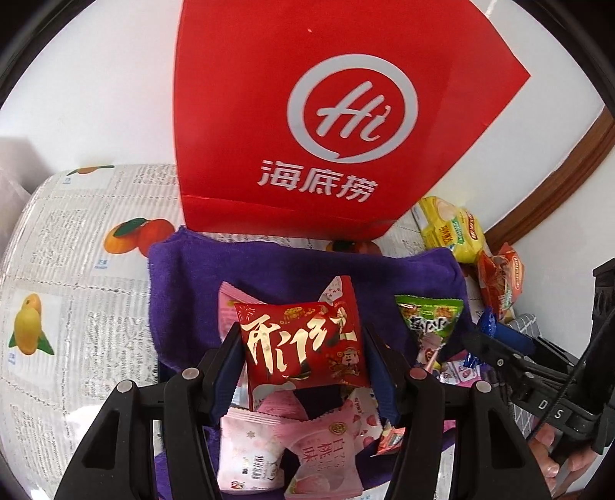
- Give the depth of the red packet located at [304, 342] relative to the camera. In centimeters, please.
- ~9.8 cm
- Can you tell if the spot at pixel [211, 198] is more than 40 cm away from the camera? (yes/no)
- no
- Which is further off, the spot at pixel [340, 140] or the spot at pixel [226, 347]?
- the spot at pixel [340, 140]
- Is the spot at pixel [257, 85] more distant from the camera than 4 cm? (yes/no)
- yes
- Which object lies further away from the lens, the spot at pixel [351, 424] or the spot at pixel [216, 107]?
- the spot at pixel [351, 424]
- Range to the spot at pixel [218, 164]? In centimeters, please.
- ~15.2 cm
